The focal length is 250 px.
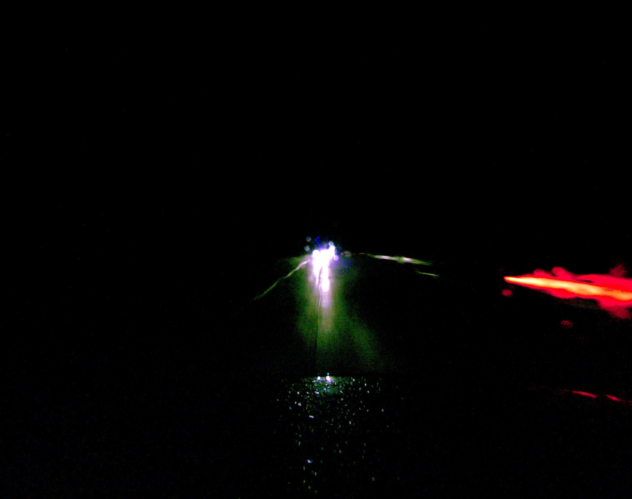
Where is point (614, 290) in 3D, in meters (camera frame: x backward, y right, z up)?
(-2.60, 3.25, -0.44)

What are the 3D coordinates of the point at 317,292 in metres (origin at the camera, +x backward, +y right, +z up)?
(-9.35, 0.05, -1.59)

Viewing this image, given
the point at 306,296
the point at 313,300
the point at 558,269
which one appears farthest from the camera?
the point at 306,296

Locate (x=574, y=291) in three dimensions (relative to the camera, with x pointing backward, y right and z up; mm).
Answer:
(-3055, 3296, -521)

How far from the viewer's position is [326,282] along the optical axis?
39.5 ft

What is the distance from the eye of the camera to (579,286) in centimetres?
297

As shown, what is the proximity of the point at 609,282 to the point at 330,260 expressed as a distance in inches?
1156

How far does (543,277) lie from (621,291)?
2.87 ft

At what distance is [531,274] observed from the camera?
369cm

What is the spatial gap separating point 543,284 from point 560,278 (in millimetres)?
202

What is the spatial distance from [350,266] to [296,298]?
13458 mm

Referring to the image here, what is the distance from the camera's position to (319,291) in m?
9.50

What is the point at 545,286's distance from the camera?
11.2 feet

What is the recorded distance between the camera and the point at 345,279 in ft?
41.1

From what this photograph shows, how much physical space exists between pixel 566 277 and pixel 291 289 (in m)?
8.40

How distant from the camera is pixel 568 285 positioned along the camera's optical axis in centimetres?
304

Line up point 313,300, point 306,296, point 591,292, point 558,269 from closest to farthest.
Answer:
point 591,292
point 558,269
point 313,300
point 306,296

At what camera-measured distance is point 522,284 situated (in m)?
3.73

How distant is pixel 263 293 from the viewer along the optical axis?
9002mm

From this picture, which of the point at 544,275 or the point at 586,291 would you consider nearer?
the point at 586,291

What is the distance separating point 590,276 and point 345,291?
23.0ft

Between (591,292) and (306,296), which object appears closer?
(591,292)
